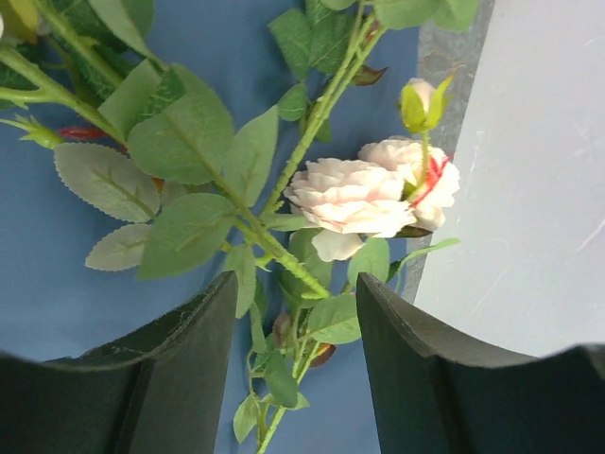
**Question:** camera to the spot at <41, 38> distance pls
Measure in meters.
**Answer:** Approx. 0.119 meters.

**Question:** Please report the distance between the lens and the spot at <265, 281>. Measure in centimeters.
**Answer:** Approx. 22.5 centimeters.

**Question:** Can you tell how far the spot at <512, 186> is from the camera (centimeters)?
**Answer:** Approx. 38.9 centimeters.

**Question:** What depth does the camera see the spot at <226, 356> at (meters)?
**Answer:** Approx. 0.125 meters.

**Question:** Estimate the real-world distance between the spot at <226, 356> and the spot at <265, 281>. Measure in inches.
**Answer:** Approx. 4.0 inches.

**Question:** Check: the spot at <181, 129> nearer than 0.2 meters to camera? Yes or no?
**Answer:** Yes.

